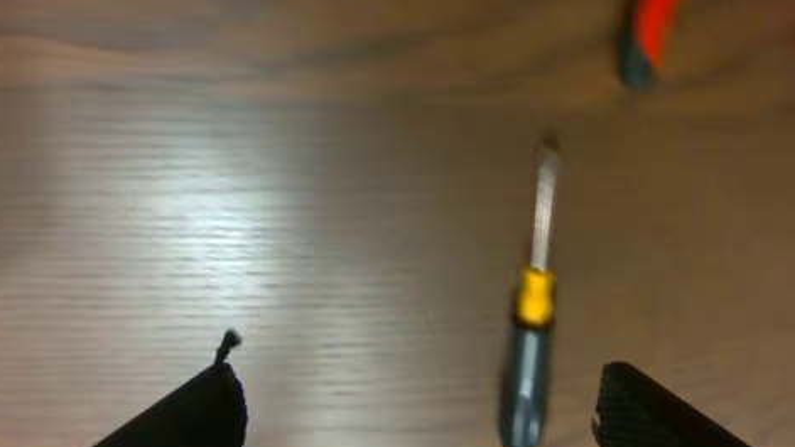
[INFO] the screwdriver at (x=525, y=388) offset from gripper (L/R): 4.6cm to the right
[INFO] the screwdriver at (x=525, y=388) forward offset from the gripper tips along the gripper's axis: 11.1cm
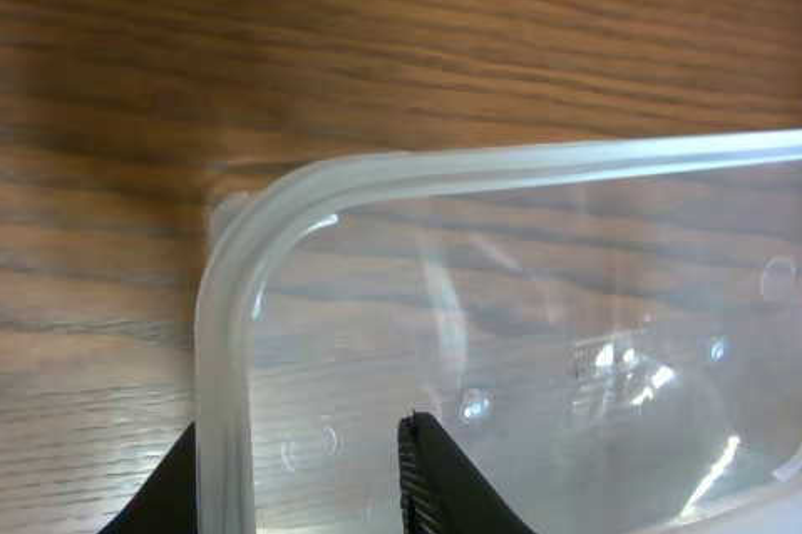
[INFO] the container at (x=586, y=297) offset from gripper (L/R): 9.7cm to the right
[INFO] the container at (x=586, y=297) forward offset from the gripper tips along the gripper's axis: 10.9cm
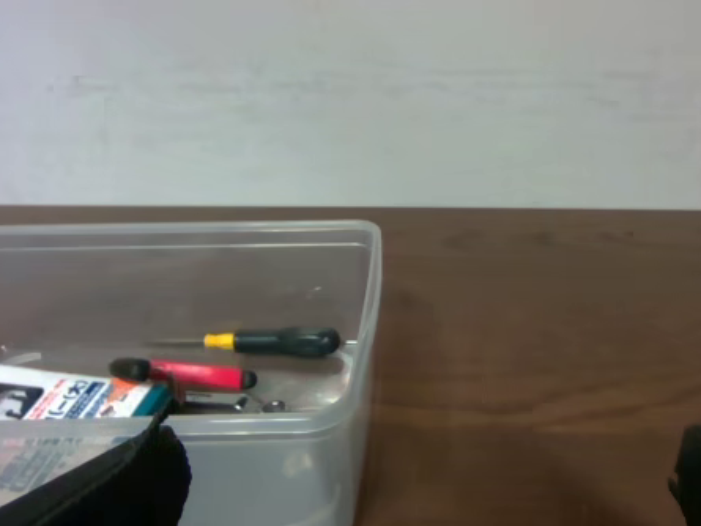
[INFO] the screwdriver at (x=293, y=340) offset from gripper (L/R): 9.8cm to the left
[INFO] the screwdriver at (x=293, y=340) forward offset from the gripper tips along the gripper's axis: 24.7cm
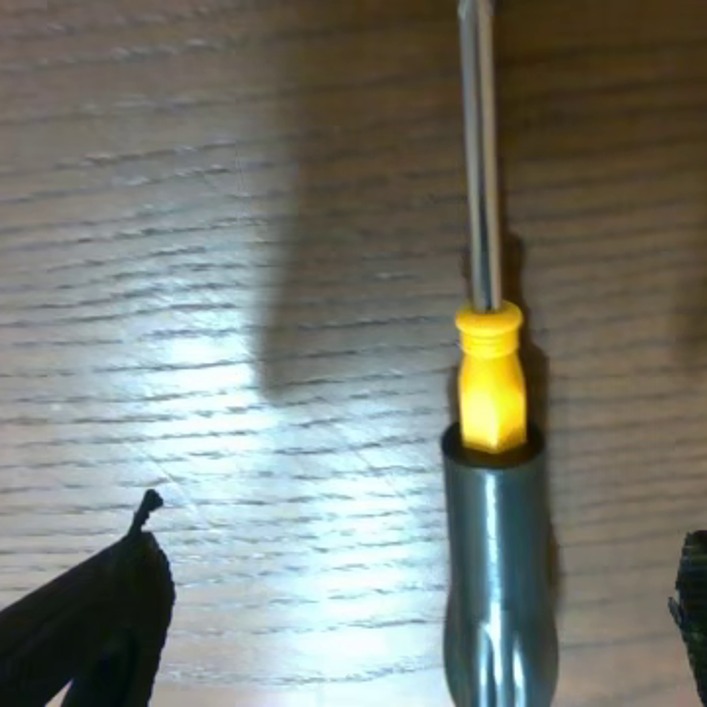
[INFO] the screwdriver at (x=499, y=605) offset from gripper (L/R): 1.5cm to the right
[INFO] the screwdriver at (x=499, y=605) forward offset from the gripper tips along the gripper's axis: 1.5cm
